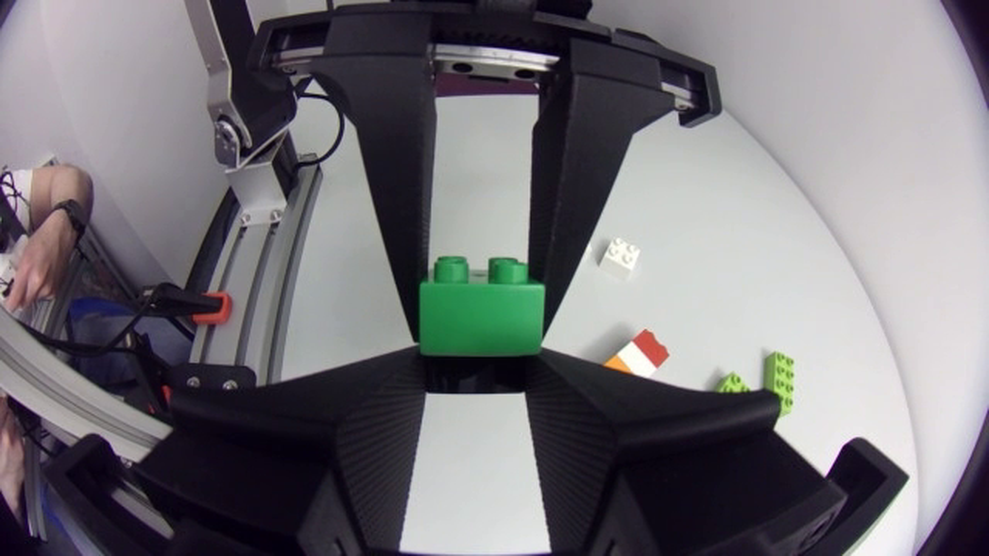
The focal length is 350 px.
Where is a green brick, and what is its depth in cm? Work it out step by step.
Position in the image: (479, 306)
Edges: (421, 306), (543, 306)
Apparent span = 543 - 421 = 122 px
Real span ≈ 3.1 cm
Distance from the camera = focal length · real span / apparent span = 350 · 3.1 / 122 = 8.9 cm
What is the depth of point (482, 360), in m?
0.099
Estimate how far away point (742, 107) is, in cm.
62.9
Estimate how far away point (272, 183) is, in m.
0.297
